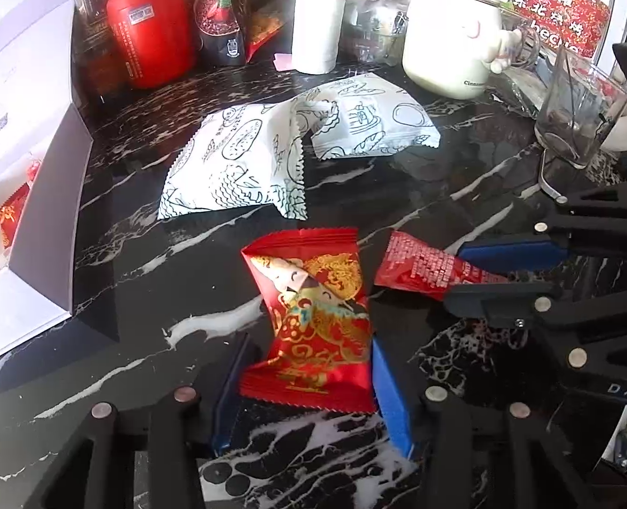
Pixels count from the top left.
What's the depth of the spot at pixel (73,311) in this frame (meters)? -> 0.137 m
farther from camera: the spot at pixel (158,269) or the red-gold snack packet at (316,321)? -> The spot at pixel (158,269)
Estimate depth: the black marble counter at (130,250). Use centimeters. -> 16.1 cm
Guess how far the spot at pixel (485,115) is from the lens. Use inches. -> 9.5 in
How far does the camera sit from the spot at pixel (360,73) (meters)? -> 0.284 m
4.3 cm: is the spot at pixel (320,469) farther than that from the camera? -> Yep
